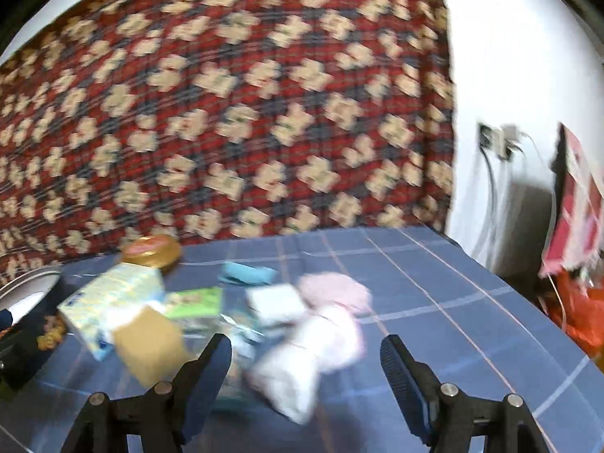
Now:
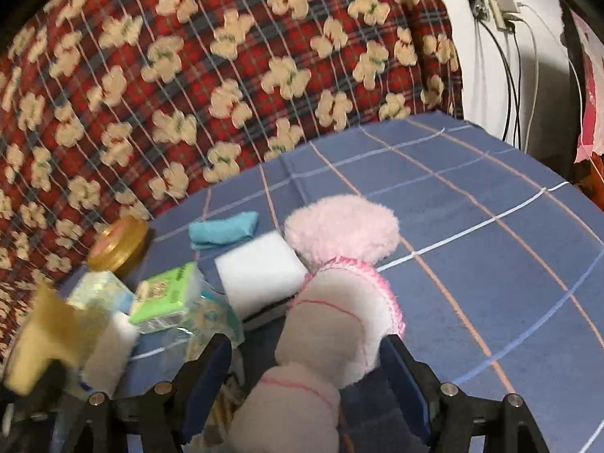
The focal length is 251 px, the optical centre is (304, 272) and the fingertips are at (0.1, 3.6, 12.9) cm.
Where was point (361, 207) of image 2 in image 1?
[350, 283]
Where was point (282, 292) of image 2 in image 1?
[292, 318]
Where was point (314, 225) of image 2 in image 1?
[318, 285]
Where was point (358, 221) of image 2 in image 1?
[346, 290]
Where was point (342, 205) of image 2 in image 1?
[338, 279]
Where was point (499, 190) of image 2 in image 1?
[450, 291]
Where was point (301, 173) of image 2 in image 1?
[309, 252]
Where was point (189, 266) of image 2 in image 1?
[219, 290]
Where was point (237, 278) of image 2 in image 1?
[262, 304]
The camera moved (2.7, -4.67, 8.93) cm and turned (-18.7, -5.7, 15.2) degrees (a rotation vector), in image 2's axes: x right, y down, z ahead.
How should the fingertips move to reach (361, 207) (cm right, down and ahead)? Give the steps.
In image 1: (350, 283)
Lens distortion: too large to triangulate
Estimated depth ~ 17.1 cm
Right of the camera ~ 4.0 cm
Down from the camera ~ -4.6 cm
Offset = (right, down, depth) - fingertips = (4.0, -4.6, 17.1) - (0.1, 3.6, 12.9) = (3.9, -8.2, 4.2) cm
Between the fingers? no
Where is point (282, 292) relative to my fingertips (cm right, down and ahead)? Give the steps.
In image 1: (292, 318)
Lens distortion: small
Corrected for the turn = (292, 318) rotated by (18.7, 5.7, -15.2) degrees = (318, 234)
Shift in y = 234 - 292 = -58 px
Pixels from centre = 234 - 272 = -38 px
Depth = (focal length * move down - pixels from centre * move ahead) / shift = (251 * (-4.67) - (-38) * 8.93) / (-58) = (-1172.17 - (-339.34)) / (-58) = -832.83 / (-58) = 14.4 cm
Right of the camera = (x - centre x) * depth / focal length = (282 - 304) * 14.4 / 251 = -1.3 cm
Down from the camera = (y - centre y) * depth / focal length = (292 - 272) * 14.4 / 251 = 1.1 cm
Offset = (right, down, depth) - fingertips = (-1.3, 1.1, 14.4) - (0.1, 3.6, 12.9) = (-1.4, -2.5, 1.5) cm
Between the fingers? no
